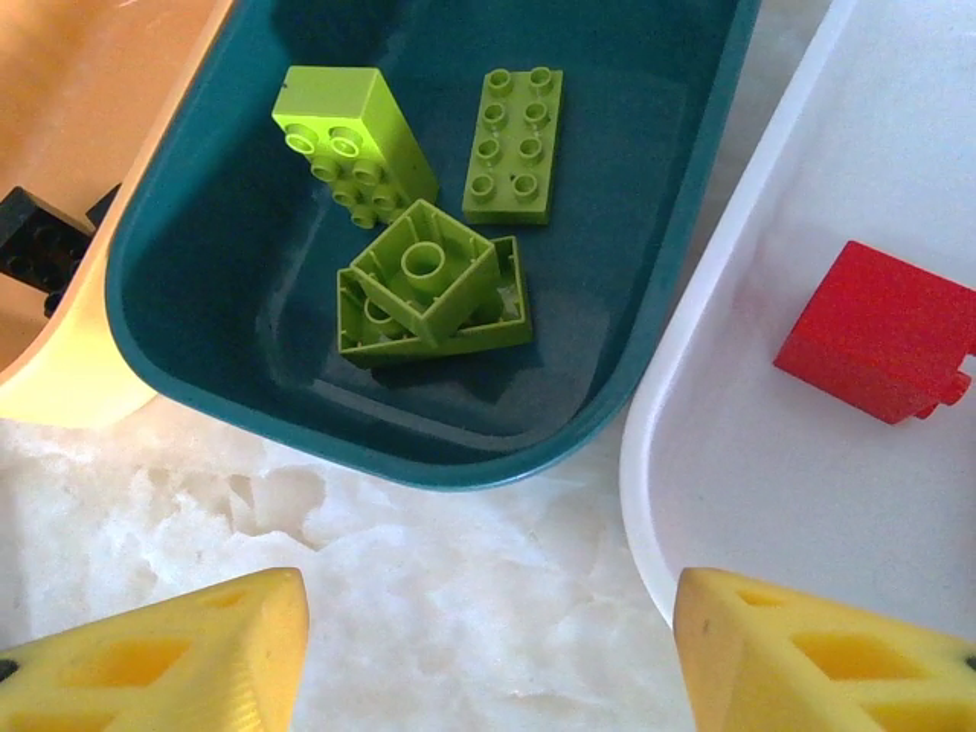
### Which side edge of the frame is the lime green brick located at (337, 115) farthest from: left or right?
right

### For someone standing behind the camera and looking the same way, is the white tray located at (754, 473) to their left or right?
right

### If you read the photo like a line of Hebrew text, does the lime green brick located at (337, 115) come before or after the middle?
after

